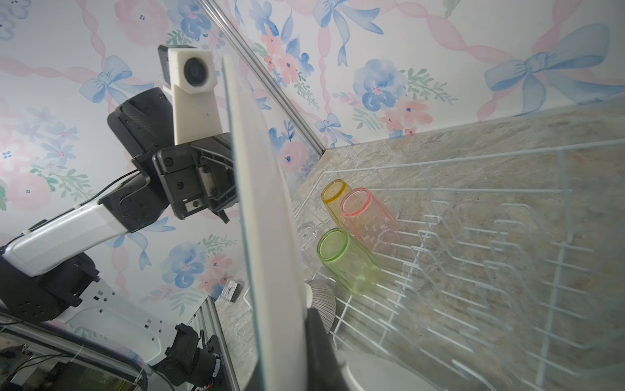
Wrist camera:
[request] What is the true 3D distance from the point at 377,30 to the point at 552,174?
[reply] It's about 16 in.
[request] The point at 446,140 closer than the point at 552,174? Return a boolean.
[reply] false
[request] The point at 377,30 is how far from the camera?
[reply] Maybe 19 in.
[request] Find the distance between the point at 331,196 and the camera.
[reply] Approximately 18 in.
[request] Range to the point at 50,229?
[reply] 12 in.
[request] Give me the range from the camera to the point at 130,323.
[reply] About 16 in from the camera.
